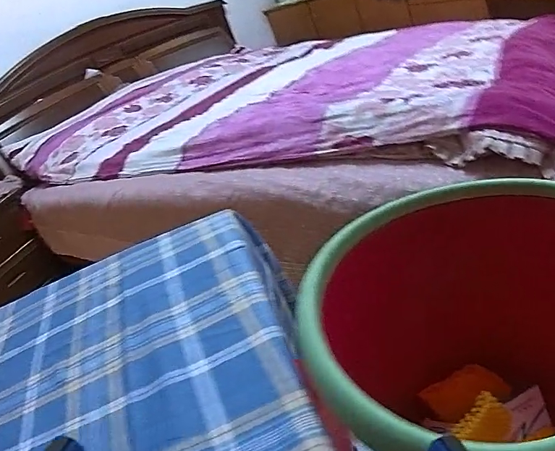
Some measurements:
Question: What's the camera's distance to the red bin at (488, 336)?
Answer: Roughly 38.7 centimetres from the viewpoint.

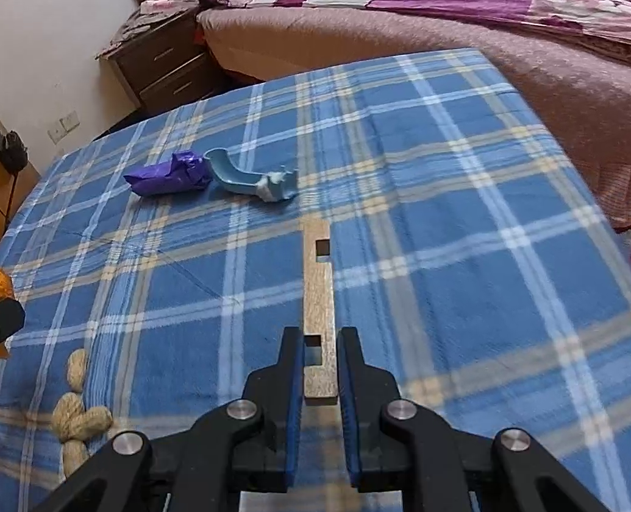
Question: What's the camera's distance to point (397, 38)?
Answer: Roughly 69.2 centimetres from the viewpoint.

